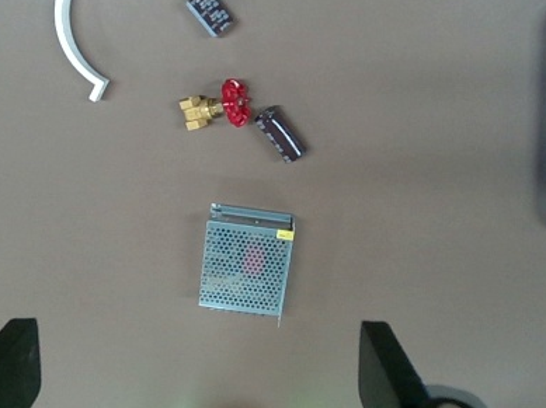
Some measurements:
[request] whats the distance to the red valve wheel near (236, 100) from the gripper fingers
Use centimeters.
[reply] approx. 42.3 cm
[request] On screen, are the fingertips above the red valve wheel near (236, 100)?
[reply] no
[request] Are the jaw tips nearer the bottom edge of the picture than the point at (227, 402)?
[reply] no
